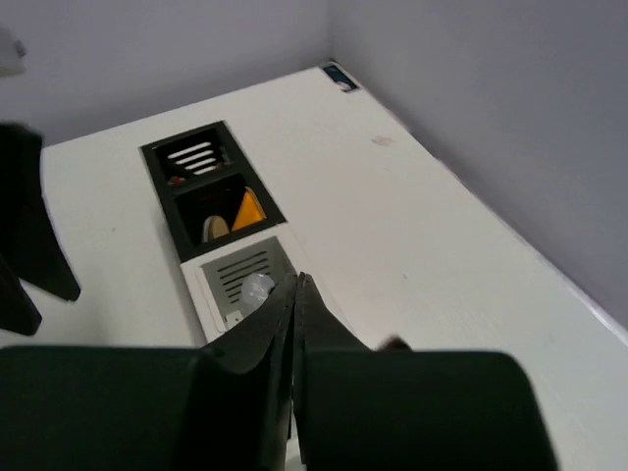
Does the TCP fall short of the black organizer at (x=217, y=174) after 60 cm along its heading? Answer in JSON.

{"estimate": false}

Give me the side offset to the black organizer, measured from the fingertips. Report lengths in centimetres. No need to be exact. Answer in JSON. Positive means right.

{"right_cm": -10}

